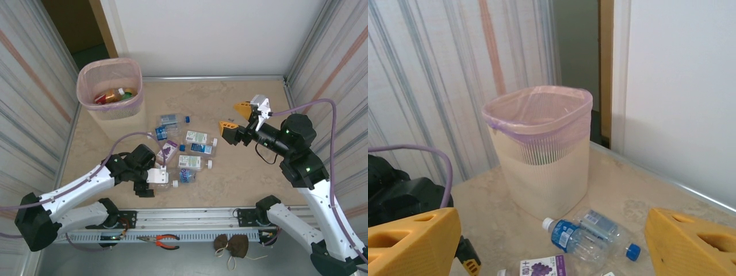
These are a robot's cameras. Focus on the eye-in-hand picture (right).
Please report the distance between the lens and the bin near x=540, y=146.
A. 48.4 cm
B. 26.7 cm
A. 48.4 cm

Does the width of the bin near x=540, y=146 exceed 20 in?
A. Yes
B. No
B. No

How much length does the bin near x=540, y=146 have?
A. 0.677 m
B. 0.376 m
B. 0.376 m

